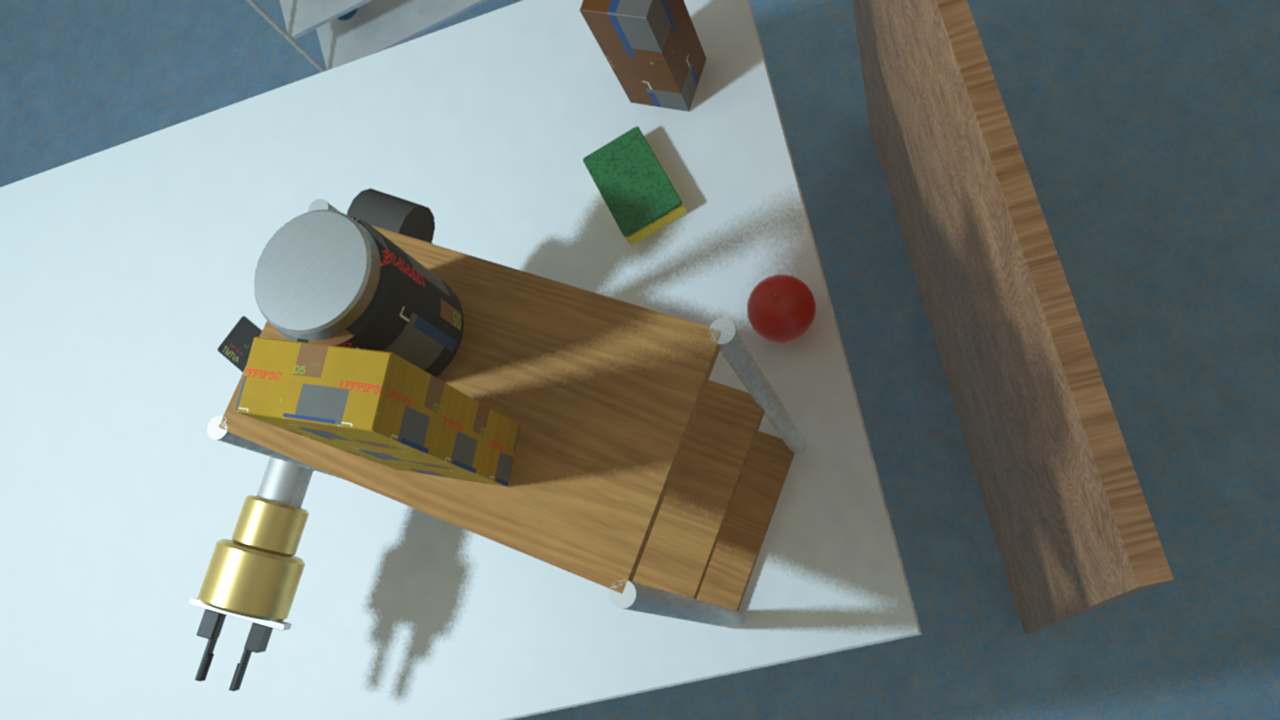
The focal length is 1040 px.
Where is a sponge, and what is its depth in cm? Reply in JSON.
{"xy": [634, 186], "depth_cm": 115.4}
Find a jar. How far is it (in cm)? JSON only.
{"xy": [356, 291], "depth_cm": 62.3}
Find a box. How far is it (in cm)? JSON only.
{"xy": [649, 49], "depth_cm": 108.0}
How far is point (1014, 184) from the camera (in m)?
0.706
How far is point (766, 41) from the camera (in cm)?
188.4
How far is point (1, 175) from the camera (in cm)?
232.1
